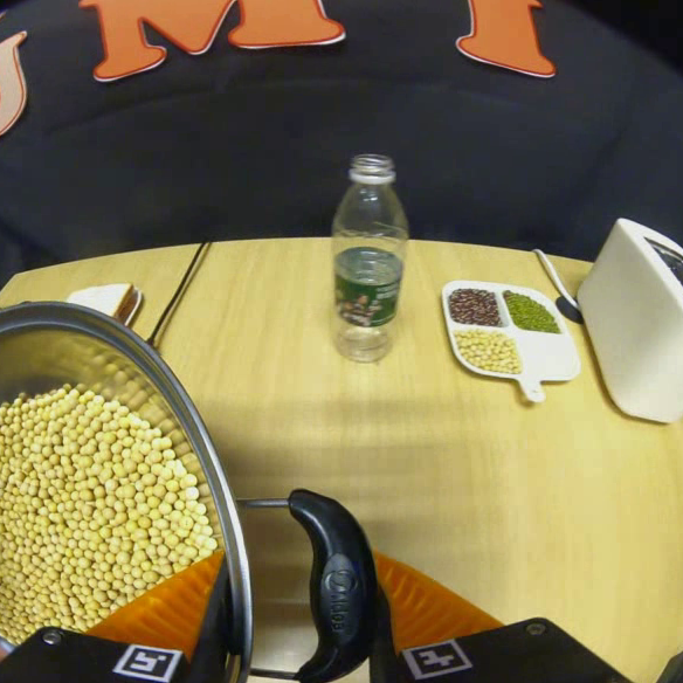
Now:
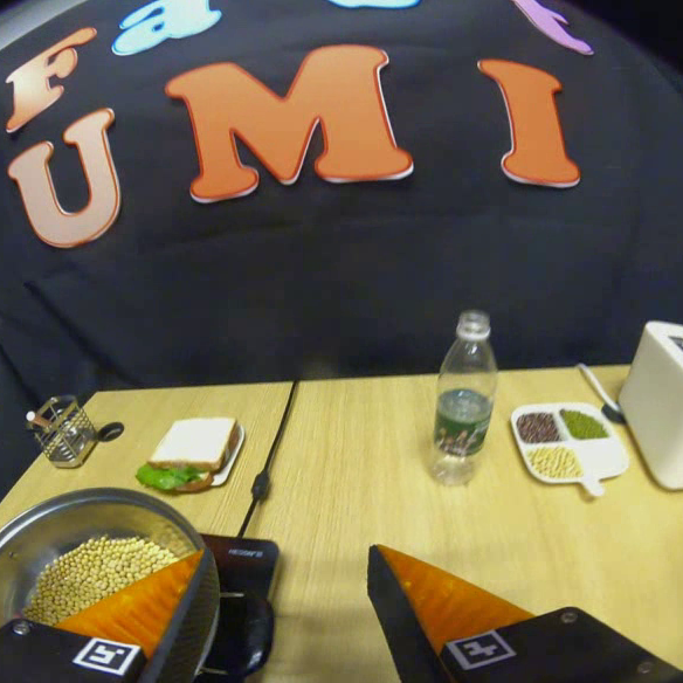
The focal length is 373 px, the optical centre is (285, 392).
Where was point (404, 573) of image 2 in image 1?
on the gripper
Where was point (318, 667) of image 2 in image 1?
hidden
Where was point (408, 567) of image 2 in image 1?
on the gripper
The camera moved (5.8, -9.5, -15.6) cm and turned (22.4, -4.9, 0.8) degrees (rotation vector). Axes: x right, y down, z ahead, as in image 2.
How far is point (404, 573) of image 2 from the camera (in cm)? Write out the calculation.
Same point in image 1: it moves with the camera, so can't triangulate
Depth ~ 10.6 cm
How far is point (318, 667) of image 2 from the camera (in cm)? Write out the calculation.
Same point in image 1: hidden, so can't triangulate
Depth ~ 21.3 cm
